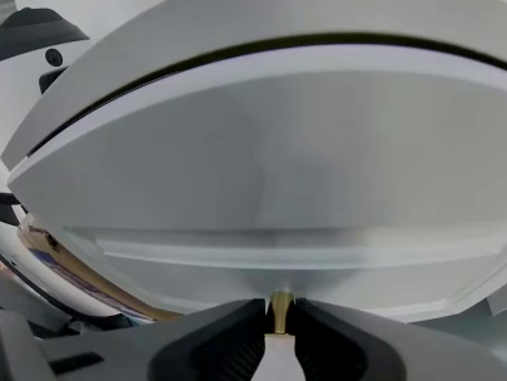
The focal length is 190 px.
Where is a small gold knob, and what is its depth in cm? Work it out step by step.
Pixel: (281, 313)
Edges: (282, 291), (282, 334)
Size in pixels = 334 - 291 = 43 px
True size ≈ 2.1 cm
Distance = focal length × true size / size in pixels = 190 × 2.1 / 43 = 9.3 cm
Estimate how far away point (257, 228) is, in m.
0.068
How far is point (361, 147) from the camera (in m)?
0.044
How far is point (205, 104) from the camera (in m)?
0.040
